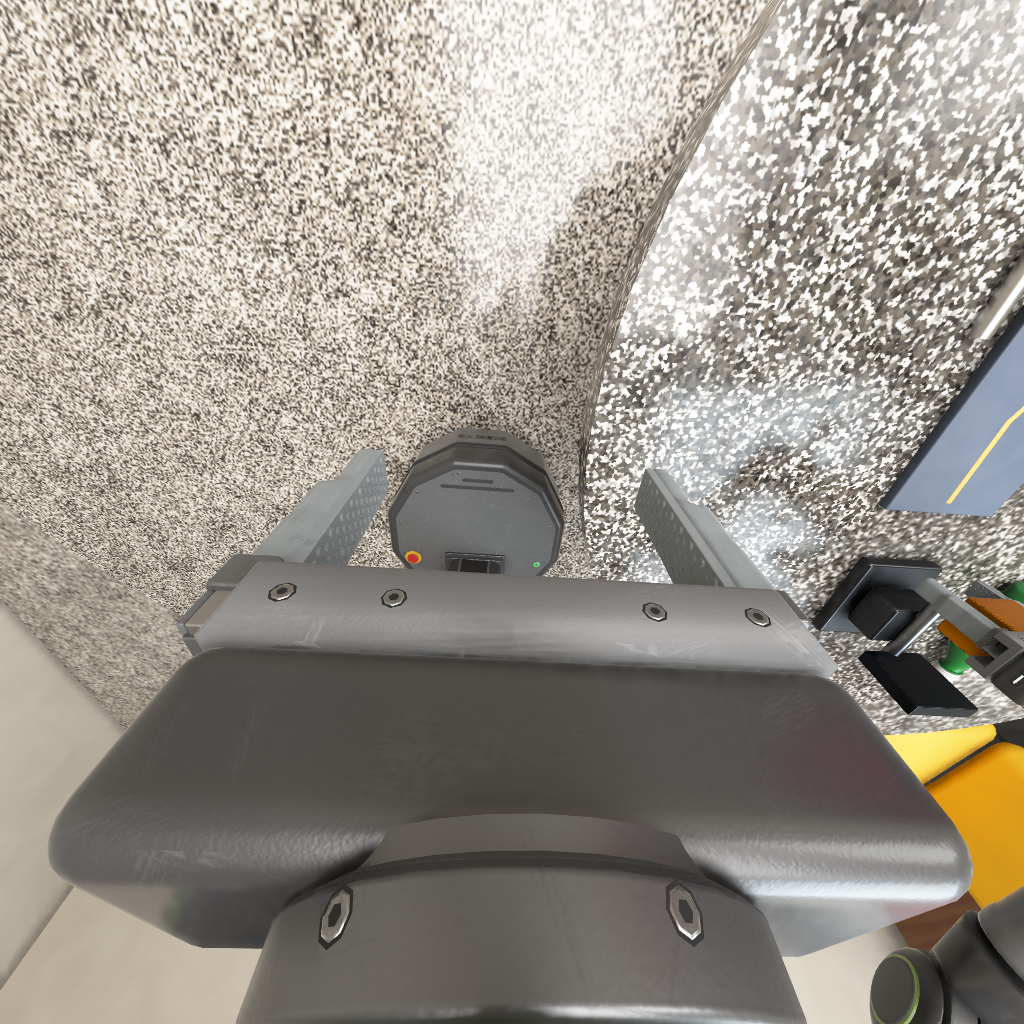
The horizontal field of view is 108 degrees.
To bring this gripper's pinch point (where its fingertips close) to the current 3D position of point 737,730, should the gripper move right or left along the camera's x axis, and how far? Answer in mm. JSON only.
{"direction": "right", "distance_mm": 31}

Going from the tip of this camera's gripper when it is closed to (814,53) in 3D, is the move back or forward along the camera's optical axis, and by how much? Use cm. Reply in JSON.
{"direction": "forward", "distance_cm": 8.3}

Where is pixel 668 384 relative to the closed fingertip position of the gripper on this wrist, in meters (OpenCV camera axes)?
(0.152, -0.111, 0.201)

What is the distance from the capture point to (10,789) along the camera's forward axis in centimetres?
167.3

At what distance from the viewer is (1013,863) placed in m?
1.120

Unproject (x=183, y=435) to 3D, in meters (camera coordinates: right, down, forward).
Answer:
(-1.050, -0.244, 1.186)

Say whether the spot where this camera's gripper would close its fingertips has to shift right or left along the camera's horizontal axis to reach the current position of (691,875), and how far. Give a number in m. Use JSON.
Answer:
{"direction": "right", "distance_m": 0.018}

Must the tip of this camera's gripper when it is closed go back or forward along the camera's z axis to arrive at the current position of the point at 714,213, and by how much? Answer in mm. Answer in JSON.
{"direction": "forward", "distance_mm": 129}

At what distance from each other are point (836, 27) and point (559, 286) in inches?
30.46

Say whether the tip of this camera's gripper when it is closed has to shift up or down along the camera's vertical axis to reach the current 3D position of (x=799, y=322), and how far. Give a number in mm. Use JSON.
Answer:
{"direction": "up", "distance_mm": 156}

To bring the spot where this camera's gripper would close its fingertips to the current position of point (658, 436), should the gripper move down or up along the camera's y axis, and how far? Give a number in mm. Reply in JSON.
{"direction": "up", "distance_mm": 66}

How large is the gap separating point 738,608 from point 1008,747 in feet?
6.551

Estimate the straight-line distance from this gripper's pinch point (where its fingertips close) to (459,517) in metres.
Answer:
0.891

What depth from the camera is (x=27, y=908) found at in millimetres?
1766

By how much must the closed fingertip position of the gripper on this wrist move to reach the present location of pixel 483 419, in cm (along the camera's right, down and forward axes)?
(-9.0, -27.3, 99.1)

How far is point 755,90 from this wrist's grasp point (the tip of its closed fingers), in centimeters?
33.6

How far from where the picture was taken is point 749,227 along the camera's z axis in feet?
0.974

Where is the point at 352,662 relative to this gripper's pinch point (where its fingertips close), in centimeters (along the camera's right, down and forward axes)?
(-2.6, 3.8, -10.5)

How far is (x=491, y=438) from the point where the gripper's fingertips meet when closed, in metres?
0.935

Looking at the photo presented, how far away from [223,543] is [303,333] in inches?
35.69
